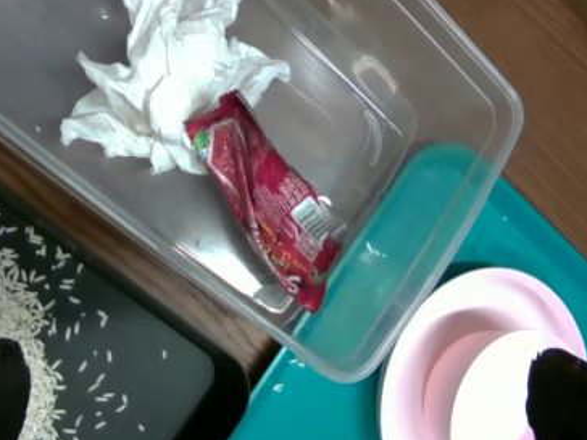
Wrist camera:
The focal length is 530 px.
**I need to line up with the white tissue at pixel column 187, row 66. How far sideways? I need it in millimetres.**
left 49

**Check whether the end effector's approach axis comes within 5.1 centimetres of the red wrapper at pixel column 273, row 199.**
no

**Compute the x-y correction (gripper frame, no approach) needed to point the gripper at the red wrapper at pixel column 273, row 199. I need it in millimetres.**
left 4 / down 72

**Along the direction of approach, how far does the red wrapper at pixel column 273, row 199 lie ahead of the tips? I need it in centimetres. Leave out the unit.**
20.4

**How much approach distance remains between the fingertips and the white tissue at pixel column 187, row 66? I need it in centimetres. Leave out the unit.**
20.4

